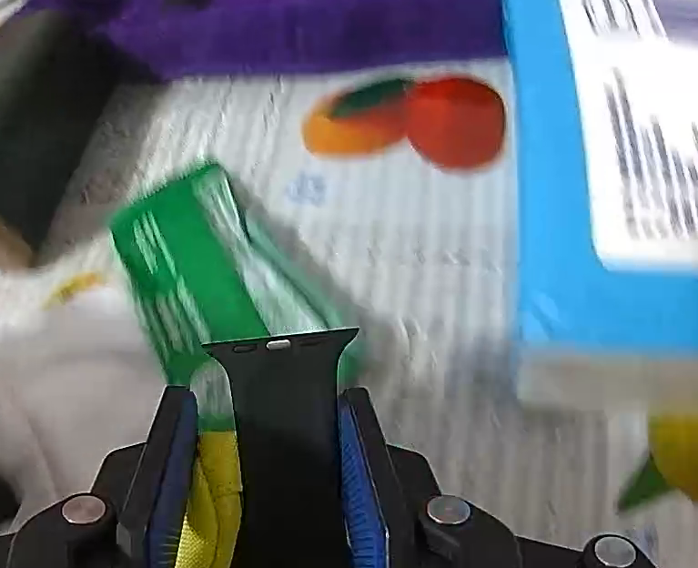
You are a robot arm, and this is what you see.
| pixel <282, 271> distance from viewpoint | 7.6 inches |
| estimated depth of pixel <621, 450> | 5.8 inches |
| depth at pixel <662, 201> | 4.6 inches |
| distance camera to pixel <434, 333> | 7.0 inches |
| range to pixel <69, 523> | 2.7 inches |
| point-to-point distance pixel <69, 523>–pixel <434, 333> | 5.1 inches |
